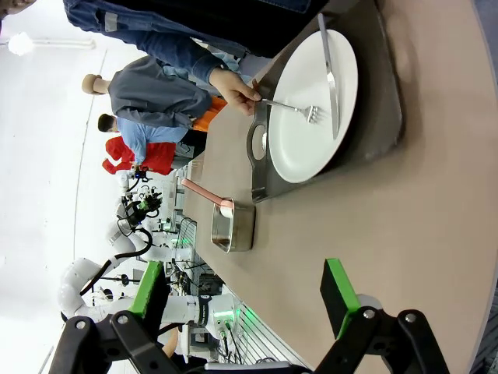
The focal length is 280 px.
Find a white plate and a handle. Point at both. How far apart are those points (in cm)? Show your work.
White plate: at (303, 147), depth ≈ 45.4 cm
Handle: at (192, 186), depth ≈ 65.8 cm
Difference in the image plane ≈ 23.1 cm
Depth difference = 65.8 − 45.4 = 20.4 cm
Straight-line distance = √(difference in the image plane² + depth difference²) = √(23.1² + 20.4²) = 30.8 cm
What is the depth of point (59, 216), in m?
3.982
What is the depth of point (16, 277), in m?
3.584
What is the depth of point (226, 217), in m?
0.777
